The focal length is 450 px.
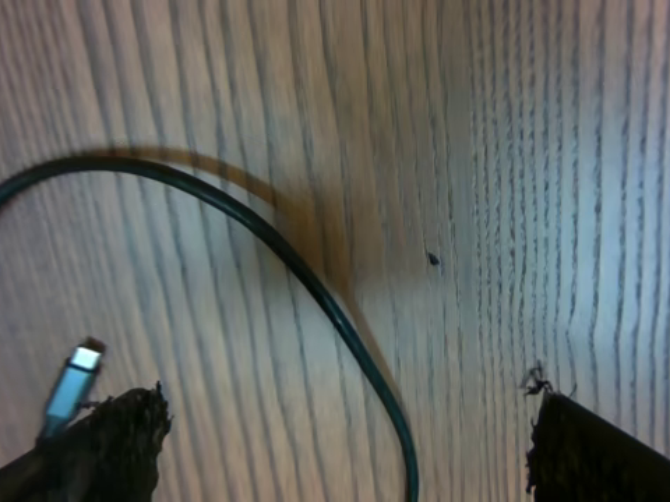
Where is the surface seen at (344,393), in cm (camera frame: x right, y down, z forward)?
(0.3, 5.1, 16.1)

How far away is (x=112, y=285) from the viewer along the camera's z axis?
0.152 meters

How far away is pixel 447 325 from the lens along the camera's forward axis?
0.506 ft

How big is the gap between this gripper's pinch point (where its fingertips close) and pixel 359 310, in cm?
6.0

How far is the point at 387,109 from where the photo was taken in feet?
0.446

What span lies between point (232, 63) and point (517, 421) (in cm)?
15.6

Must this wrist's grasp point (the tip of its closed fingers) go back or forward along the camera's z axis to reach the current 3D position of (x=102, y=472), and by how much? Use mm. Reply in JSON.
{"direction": "back", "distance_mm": 22}

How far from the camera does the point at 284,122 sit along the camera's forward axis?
0.138 meters

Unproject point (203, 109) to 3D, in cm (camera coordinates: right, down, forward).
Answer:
(-3.9, -4.2, 13.7)

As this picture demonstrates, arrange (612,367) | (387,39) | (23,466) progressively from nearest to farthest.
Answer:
(23,466)
(387,39)
(612,367)

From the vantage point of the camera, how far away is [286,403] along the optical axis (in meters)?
0.163

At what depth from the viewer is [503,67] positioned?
0.434 ft

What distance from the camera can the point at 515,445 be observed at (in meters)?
0.167

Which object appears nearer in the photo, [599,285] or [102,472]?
[102,472]

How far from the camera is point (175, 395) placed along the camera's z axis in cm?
16.2

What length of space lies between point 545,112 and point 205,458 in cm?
16.7

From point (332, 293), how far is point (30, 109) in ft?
0.352

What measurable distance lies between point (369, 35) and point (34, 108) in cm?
10.2

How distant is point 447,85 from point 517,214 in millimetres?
46

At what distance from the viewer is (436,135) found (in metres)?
0.138

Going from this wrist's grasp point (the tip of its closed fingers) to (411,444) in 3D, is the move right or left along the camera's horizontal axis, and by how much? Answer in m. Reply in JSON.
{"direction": "right", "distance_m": 0.024}

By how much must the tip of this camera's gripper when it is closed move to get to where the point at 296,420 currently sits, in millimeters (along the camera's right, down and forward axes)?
(-18, 27, 70)

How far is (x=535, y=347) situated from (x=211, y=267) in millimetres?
115

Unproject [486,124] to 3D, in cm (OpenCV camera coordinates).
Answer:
(4.7, -3.9, 13.7)

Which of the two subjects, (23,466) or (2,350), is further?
(2,350)

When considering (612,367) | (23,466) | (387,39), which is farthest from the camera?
(612,367)

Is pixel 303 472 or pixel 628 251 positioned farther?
pixel 303 472
